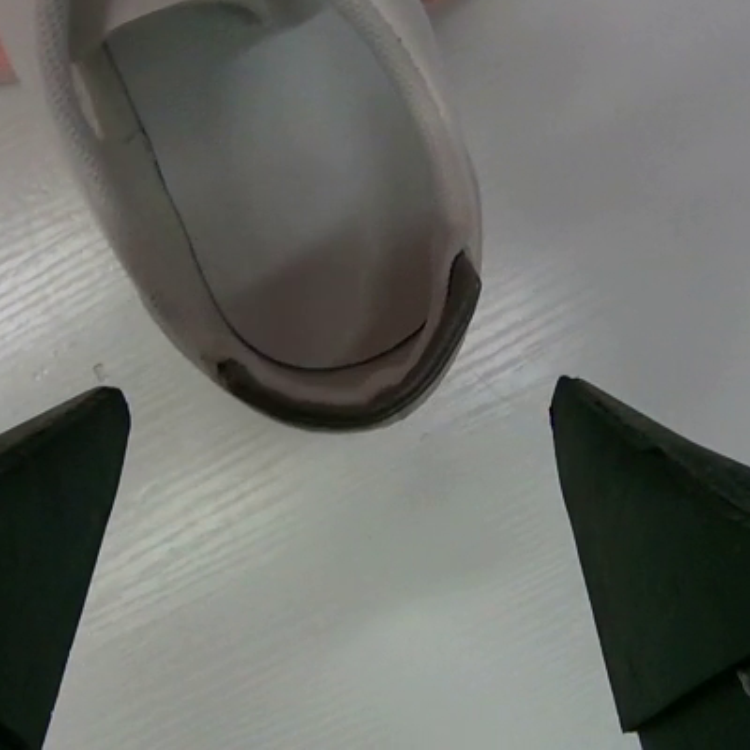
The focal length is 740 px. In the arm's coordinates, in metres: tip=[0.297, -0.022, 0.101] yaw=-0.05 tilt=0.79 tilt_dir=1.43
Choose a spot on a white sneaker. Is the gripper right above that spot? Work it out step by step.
White sneaker: at (240, 120)
Spot straight below the gripper: (325, 349)
Error right in the picture ~ -0.022 m
Error up in the picture ~ 0.067 m
Picture right, in the arm's axes = (cos(yaw), sin(yaw)) = (cos(-0.05), sin(-0.05)) = (0.999, -0.050)
Picture up, in the arm's axes = (-sin(yaw), cos(yaw)) = (0.050, 0.999)
Move = error right * picture right + error up * picture up = -0.022 * (0.999, -0.050) + 0.067 * (0.050, 0.999) = (-0.019, 0.068) m
Goal = tip + move = (0.297, -0.022) + (-0.019, 0.068) = (0.278, 0.046) m
Length of the move = sqrt((-0.019)**2 + 0.068**2) = 0.071 m
Lined up (within 0.02 m)? 0.071 >= 0.02, so no
